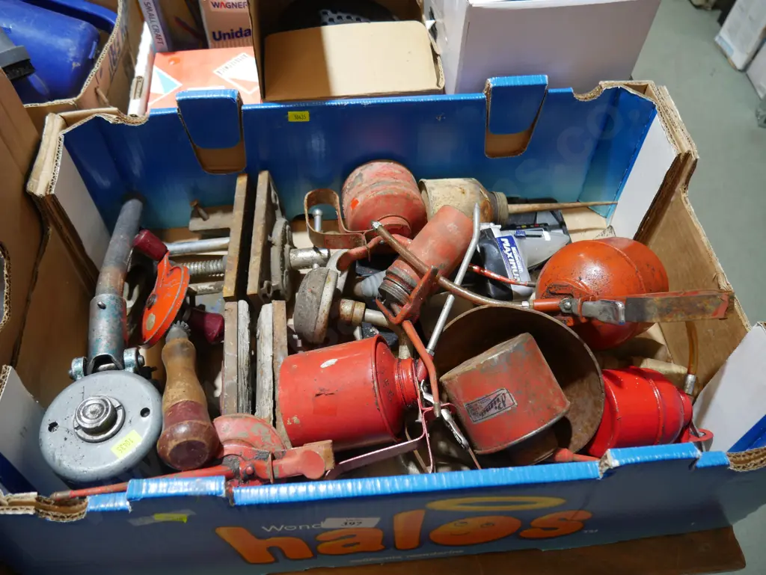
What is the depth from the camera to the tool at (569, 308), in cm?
57.8
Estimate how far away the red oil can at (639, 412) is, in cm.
55.5
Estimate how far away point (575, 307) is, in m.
0.522
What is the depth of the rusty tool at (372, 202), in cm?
67.9
